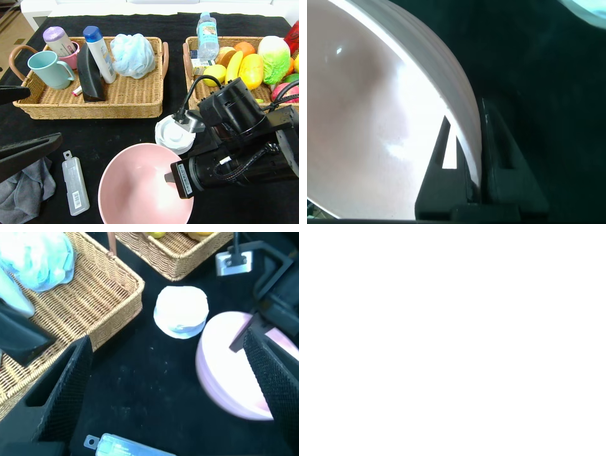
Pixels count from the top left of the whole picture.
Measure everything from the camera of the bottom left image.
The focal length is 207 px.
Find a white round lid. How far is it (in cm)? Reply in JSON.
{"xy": [181, 310], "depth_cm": 37.0}
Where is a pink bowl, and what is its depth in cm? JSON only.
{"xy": [239, 372], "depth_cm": 31.3}
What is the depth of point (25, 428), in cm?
6.8
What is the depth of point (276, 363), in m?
0.090
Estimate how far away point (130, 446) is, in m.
0.292
